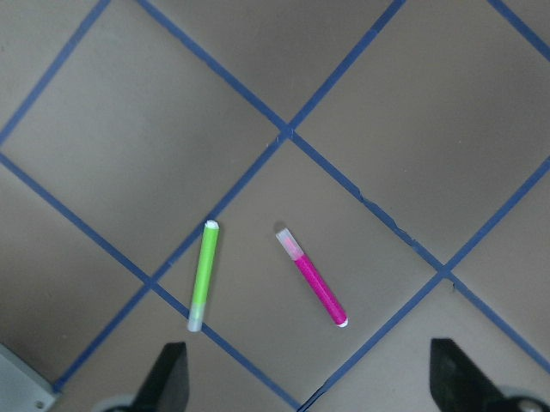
**Tell me how far into the scene pixel [379, 306] sits, measured from the camera. Answer in a sentence.**
Looking through the camera, pixel [379, 306] is about 0.462 m away.

**How far does pixel [3, 30] sit from pixel [379, 306]? Answer in a sentence.**
The segment joining pixel [379, 306] and pixel [3, 30] has a length of 0.521 m.

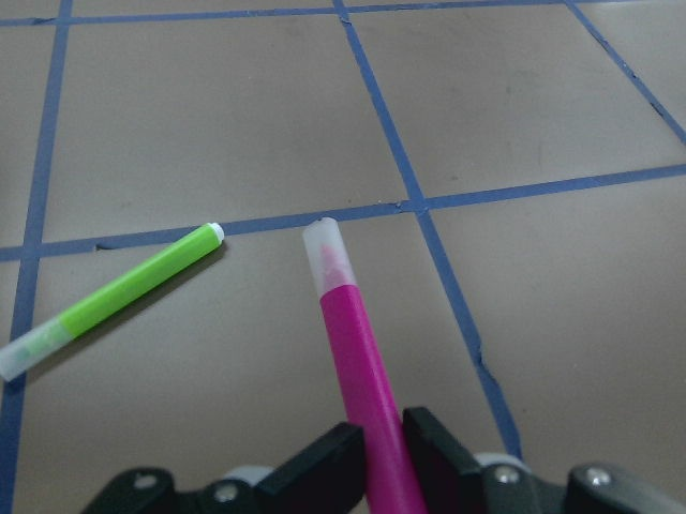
**Tell me how far into the scene pixel [516, 199] sits, measured from the camera. Answer in a sentence.**
Looking through the camera, pixel [516, 199] is about 0.349 m away.

**How far does pixel [516, 199] sit from pixel [419, 144]? Answer in a sentence.**
The segment joining pixel [419, 144] and pixel [516, 199] has a length of 0.081 m.

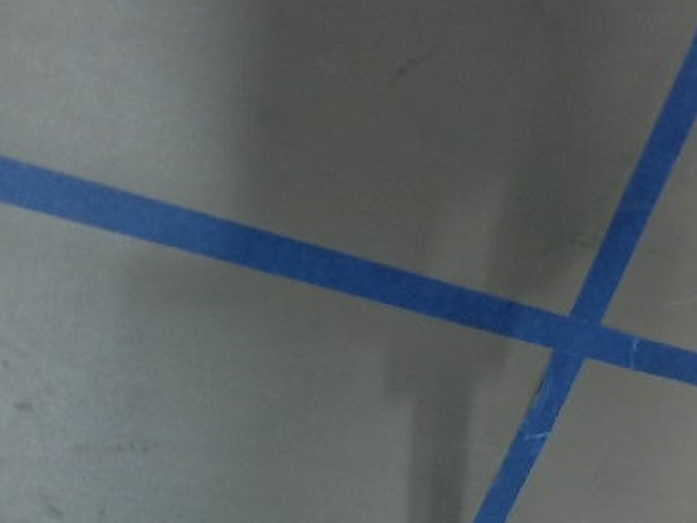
**Tell me how far into the scene pixel [470, 372] sits, measured from the camera. Answer in a sentence.**
Looking through the camera, pixel [470, 372] is about 0.209 m away.

**How far does pixel [659, 264] sit from pixel [522, 238]? Answer in a sentence.**
The segment joining pixel [522, 238] and pixel [659, 264] has a length of 0.041 m.

